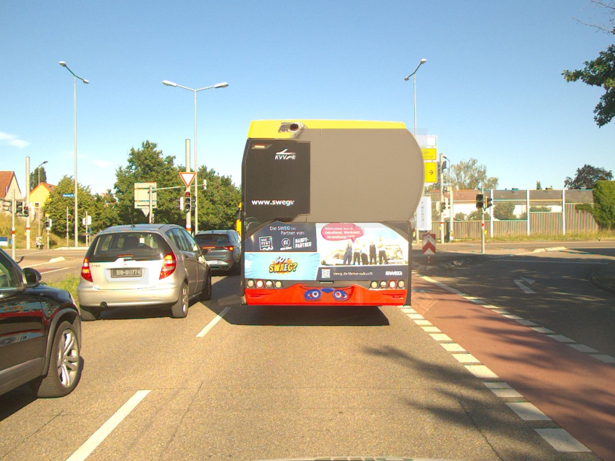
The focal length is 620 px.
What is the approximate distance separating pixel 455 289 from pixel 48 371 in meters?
11.5

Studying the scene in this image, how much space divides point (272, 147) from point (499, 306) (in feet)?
19.6

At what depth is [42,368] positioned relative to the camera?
545cm

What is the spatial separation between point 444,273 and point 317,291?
1217 centimetres

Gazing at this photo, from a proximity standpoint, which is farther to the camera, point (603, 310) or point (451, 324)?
point (603, 310)

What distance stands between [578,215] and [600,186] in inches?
147

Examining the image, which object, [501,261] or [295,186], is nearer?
[295,186]

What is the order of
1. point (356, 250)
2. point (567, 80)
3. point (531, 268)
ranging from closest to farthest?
point (356, 250) < point (567, 80) < point (531, 268)

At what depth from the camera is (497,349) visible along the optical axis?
26.1 feet

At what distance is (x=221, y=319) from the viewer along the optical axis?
10.5 meters

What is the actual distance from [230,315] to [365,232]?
3113 mm

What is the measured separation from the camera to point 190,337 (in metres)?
8.85

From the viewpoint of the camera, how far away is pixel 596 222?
65.4 m

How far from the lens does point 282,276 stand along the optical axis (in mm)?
9078

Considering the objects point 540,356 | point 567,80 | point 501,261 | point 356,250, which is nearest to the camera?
point 540,356

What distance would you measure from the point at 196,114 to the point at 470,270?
58.0 feet

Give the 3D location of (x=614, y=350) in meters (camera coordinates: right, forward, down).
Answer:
(3.99, 7.95, 1.49)

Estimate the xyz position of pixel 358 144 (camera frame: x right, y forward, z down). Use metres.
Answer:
(0.74, 9.02, -1.20)

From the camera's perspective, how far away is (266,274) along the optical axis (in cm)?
908

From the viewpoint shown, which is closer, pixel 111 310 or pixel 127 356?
pixel 127 356

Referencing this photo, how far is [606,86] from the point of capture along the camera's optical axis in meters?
12.2

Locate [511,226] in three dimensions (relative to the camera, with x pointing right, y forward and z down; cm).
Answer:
(2142, 6450, -41)

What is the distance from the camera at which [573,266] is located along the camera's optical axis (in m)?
23.2
